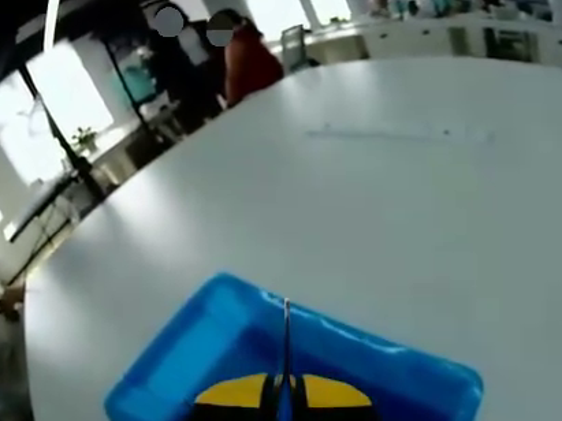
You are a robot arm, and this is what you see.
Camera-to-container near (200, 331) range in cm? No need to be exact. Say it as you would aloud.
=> Seventeen centimetres
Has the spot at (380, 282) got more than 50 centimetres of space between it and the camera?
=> No
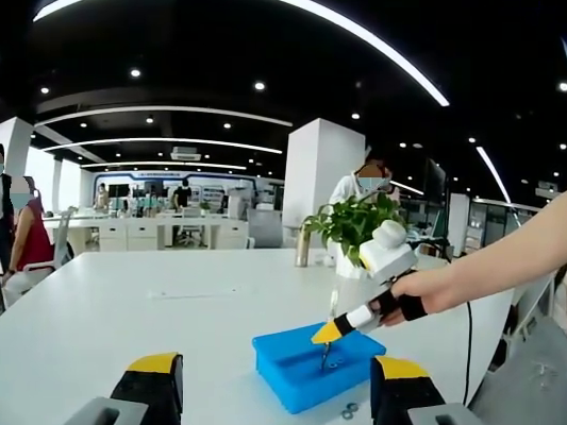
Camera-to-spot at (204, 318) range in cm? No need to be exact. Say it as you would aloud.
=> Forty-two centimetres
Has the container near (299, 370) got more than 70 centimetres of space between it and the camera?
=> No
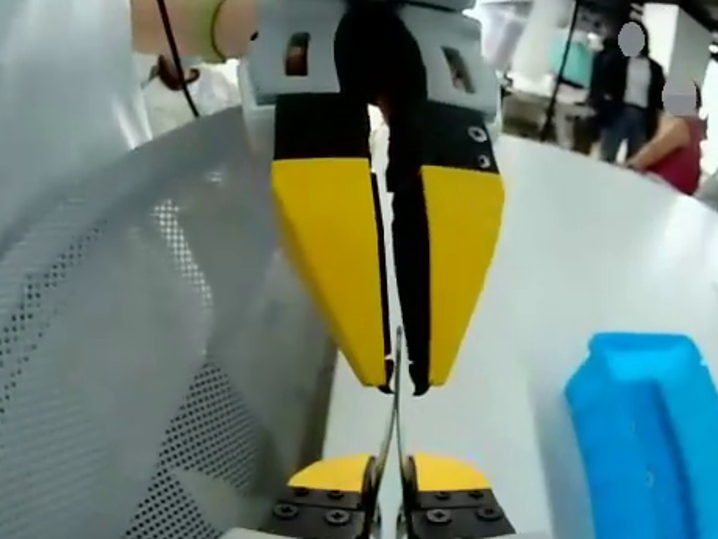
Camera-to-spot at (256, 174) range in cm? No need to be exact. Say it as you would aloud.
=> Twenty-one centimetres
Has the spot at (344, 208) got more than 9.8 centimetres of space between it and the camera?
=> No
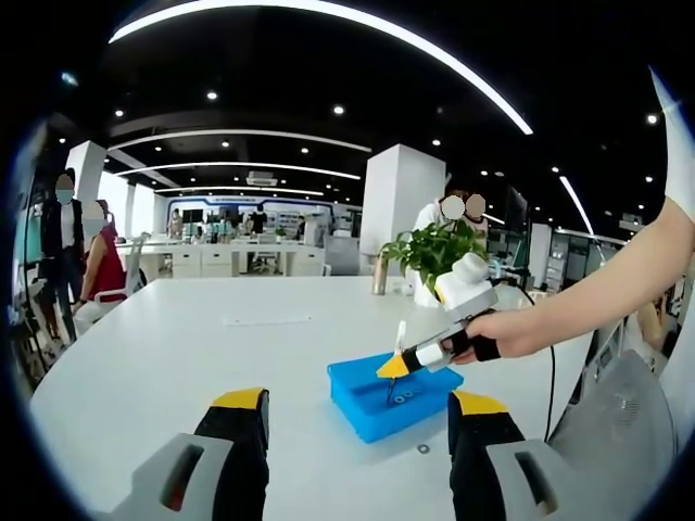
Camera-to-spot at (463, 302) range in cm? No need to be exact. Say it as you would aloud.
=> Twenty-five centimetres
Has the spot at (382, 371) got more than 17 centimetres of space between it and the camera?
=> Yes
